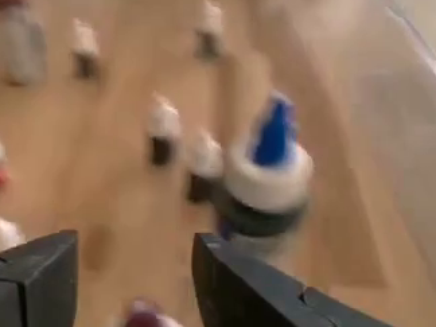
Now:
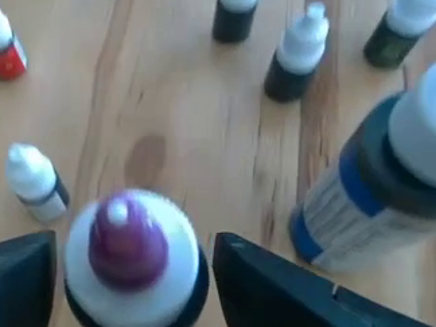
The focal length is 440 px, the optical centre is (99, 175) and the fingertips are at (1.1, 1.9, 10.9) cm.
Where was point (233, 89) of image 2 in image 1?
[163, 197]
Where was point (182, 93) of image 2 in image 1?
[124, 199]
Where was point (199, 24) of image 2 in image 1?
[135, 152]
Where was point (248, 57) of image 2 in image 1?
[173, 175]
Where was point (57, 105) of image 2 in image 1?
[29, 207]
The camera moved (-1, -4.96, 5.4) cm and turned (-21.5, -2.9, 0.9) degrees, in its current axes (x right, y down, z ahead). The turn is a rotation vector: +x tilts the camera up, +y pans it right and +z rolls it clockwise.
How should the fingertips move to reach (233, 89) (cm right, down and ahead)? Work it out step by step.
In image 1: (163, 197)
Lens distortion: small
With the camera's turn undone = (163, 197) rotated by (21.5, 2.9, -0.9) degrees = (189, 25)
Disparity in y = 25 - 89 = -64 px
Pixels from centre = 25 - 175 = -150 px
Depth = (focal length × move down - pixels from centre × move ahead) / disparity = (440 × (-4.96) - (-150) × 5.4) / (-64) = (-2182.4 - (-810)) / (-64) = -1372.4 / (-64) = 21.4 cm
Right of the camera = (x - centre x) × depth / focal length = (233 - 99) × 21.4 / 440 = 6.5 cm
Down from the camera = (y - centre y) × depth / focal length = (89 - 175) × 21.4 / 440 = -4.2 cm
Offset = (right, down, depth) - fingertips = (6.5, -4.2, 21.4) - (1.1, 1.9, 10.9) = (5.4, -6.1, 10.5) cm
Between the fingers? no
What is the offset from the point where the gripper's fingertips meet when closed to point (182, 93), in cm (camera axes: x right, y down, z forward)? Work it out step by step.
In image 1: (124, 199)
Lens distortion: small
With the camera's turn undone = (124, 199) rotated by (21.5, 2.9, -0.9) degrees = (148, 28)
Disparity in y = 28 - 93 = -65 px
Pixels from centre = 28 - 175 = -147 px
Depth = (focal length × move down - pixels from centre × move ahead) / disparity = (440 × (-4.96) - (-147) × 5.4) / (-65) = (-2182.4 - (-793.8)) / (-65) = -1388.6 / (-65) = 21.4 cm
Right of the camera = (x - centre x) × depth / focal length = (182 - 99) × 21.4 / 440 = 4.0 cm
Down from the camera = (y - centre y) × depth / focal length = (93 - 175) × 21.4 / 440 = -4.0 cm
Offset = (right, down, depth) - fingertips = (4.0, -4.0, 21.4) - (1.1, 1.9, 10.9) = (2.9, -5.9, 10.5) cm
Between the fingers? no
